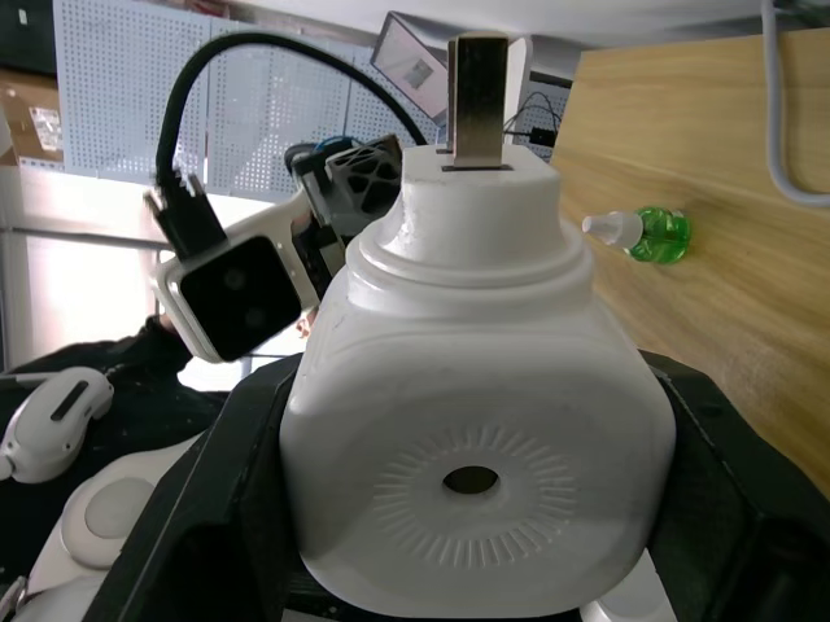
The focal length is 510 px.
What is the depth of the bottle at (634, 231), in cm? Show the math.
Real size ≈ 8.8 cm
Edge pixels: (582, 225), (689, 239)
Apparent size = √((689 - 582)² + (239 - 225)²) = 108 px
Depth = focal length · real size / apparent size = 510 · 8.8 / 108 = 41.6 cm
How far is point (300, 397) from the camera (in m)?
0.07
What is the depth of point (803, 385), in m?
0.31
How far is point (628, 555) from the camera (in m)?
0.08
